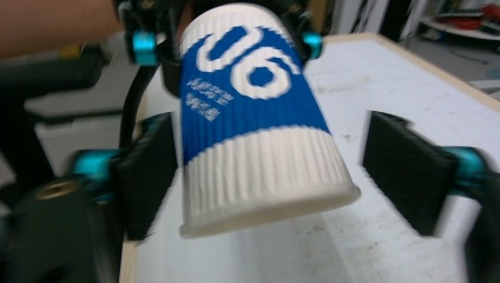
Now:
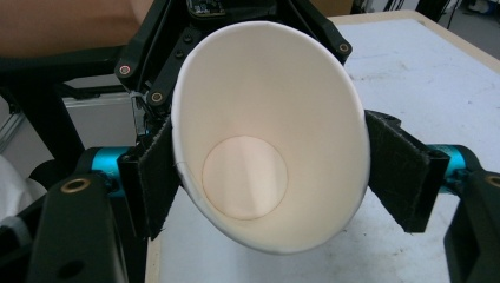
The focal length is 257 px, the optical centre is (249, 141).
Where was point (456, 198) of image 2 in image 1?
hidden
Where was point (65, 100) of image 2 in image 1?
[34, 128]
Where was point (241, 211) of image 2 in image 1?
hidden
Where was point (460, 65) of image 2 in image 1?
[416, 78]
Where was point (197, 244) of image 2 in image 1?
[174, 252]
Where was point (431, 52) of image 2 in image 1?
[390, 67]
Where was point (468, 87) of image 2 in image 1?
[425, 96]
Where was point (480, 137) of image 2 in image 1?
[438, 138]
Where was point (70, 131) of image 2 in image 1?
[39, 151]
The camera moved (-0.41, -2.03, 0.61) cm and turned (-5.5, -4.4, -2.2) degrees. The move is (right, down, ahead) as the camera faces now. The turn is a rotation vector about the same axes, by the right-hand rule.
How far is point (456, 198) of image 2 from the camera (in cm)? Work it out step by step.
Match in image 1: hidden, so can't triangulate
Estimated depth ≈ 25.3 cm
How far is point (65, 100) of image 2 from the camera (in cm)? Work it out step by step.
Match in image 1: (34, 128)
Lens distortion: small
With the camera's turn undone = (34, 128) rotated by (5.5, 4.4, 2.2) degrees = (65, 97)
Shift in y = 97 - 100 = -3 px, too small to triangulate
Estimated depth ≈ 148.6 cm
